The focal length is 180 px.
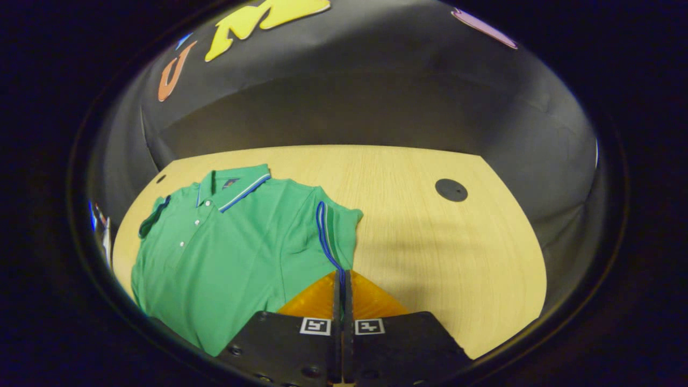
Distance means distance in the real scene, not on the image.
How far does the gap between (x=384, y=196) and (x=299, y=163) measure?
168 millimetres

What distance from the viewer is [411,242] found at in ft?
0.523

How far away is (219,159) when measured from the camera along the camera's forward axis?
1.175 feet

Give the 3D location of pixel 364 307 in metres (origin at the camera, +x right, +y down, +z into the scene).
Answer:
(0.011, 0.073, 0.081)

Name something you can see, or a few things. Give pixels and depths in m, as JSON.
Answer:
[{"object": "wooden table", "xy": [430, 242], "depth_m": 0.157}, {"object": "green polo shirt", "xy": [236, 242], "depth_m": 0.169}, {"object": "black round cap", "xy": [451, 190], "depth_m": 0.216}]

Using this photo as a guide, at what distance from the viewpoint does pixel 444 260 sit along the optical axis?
138 millimetres

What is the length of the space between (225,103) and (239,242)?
0.349m

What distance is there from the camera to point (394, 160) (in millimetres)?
279

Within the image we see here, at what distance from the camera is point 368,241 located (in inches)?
6.51

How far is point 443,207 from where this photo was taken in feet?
0.630

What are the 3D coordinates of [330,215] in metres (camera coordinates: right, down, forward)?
(-0.016, 0.022, 0.188)

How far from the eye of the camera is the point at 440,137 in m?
0.290

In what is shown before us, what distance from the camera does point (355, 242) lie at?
0.542 ft

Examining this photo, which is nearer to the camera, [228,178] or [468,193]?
[468,193]

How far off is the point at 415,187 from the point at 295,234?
6.66 inches

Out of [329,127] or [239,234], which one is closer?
[239,234]

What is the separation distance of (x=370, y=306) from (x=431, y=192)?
7.38 inches

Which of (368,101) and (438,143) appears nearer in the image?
(368,101)
